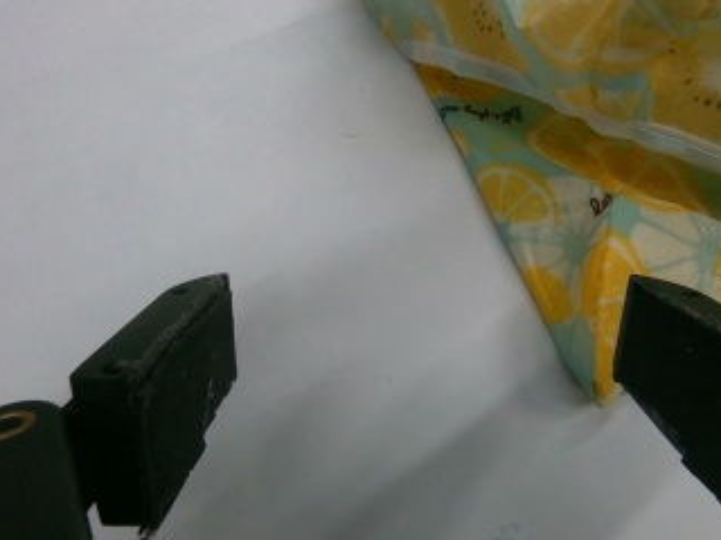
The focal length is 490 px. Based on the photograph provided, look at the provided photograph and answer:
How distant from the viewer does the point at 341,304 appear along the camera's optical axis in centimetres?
14.0

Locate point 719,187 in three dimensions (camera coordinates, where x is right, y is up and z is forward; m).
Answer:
(0.106, 0.024, 0.138)

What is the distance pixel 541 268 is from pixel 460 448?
5.5cm

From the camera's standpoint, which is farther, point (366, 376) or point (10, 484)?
point (366, 376)

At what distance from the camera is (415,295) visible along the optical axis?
141 mm

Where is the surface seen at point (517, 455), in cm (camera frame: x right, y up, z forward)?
(3.9, -4.7, 12.0)

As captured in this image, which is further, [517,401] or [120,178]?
[120,178]

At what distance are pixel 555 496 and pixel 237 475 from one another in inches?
3.03

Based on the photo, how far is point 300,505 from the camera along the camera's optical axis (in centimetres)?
11.6

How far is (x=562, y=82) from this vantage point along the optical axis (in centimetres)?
12.1

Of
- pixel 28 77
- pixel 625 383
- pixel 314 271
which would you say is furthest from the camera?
pixel 28 77

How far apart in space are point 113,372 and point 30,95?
16.0cm

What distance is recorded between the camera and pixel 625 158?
152mm

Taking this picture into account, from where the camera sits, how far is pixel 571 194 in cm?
13.7

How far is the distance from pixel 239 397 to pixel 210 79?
12.0 centimetres

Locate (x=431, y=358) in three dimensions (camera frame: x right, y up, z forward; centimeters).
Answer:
(1.9, -2.4, 13.2)

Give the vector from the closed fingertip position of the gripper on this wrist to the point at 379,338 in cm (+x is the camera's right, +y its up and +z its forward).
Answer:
(-1.0, -1.1, 2.2)

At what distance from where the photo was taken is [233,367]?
0.096 m

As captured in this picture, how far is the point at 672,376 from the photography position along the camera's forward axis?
0.255ft

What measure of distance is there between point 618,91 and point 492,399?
0.085 metres

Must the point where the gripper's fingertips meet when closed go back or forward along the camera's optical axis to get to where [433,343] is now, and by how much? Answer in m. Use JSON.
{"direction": "forward", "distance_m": 0.021}

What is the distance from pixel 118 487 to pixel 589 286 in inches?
4.27

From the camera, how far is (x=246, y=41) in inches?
7.61

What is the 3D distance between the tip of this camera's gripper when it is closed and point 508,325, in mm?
37

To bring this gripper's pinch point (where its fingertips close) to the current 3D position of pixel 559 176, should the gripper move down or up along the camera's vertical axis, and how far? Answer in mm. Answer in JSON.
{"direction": "up", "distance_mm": 35}

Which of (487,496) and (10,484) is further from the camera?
(487,496)

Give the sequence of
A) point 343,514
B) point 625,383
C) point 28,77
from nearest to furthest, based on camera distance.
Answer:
point 625,383, point 343,514, point 28,77
